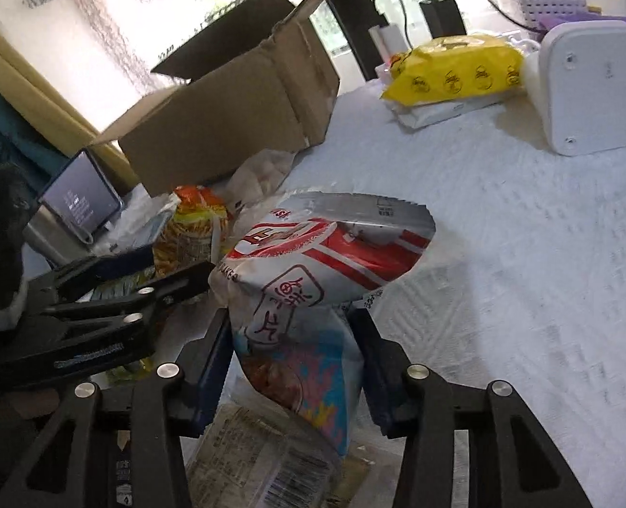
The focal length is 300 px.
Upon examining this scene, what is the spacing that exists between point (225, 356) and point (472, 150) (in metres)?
0.216

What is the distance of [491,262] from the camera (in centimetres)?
13.9

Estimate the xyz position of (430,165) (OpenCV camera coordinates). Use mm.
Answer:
(92, -67, 208)

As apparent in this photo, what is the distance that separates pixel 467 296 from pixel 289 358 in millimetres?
98

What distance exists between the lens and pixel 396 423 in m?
0.066

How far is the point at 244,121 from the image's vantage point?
274mm

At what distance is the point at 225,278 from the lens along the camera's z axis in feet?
0.318

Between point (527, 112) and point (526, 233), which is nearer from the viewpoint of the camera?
point (526, 233)

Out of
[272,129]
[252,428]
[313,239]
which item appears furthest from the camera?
[272,129]

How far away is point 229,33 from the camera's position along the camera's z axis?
0.345 meters

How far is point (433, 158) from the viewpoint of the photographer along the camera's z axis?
0.211 metres

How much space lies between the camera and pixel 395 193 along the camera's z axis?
8.19 inches

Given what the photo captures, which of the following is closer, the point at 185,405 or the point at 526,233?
the point at 185,405

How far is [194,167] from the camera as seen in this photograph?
330 mm

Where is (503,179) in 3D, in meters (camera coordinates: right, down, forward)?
(0.130, -0.048, 0.164)

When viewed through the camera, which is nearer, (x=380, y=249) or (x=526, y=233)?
(x=380, y=249)

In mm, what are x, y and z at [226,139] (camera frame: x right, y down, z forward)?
(-92, -124, 293)

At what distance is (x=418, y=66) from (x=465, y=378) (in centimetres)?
22.1

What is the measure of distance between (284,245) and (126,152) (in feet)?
1.232

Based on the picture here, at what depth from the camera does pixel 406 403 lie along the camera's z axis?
0.234 feet

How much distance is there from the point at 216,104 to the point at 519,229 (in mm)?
290

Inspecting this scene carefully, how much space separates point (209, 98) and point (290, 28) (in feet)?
0.388

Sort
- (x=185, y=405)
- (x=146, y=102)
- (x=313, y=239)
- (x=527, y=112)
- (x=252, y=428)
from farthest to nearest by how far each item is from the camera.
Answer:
1. (x=146, y=102)
2. (x=527, y=112)
3. (x=252, y=428)
4. (x=313, y=239)
5. (x=185, y=405)
